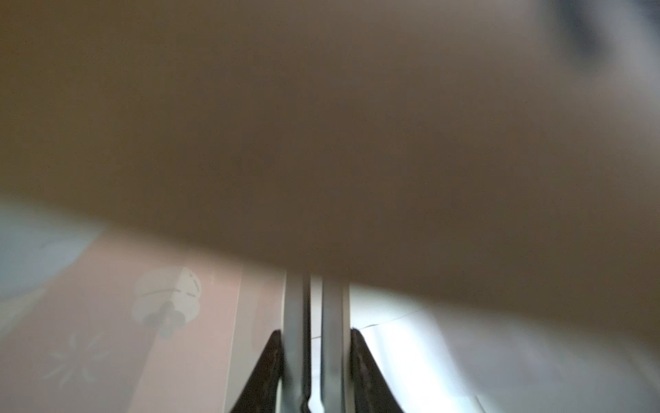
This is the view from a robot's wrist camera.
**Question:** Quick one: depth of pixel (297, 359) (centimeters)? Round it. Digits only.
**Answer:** 7

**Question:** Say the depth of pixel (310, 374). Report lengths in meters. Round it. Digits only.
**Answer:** 0.07

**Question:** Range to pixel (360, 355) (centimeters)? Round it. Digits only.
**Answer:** 7

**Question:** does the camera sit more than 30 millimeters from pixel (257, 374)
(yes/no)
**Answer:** Yes.

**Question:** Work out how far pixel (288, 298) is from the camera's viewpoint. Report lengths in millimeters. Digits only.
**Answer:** 86

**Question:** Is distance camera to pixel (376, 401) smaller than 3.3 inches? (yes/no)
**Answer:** Yes.

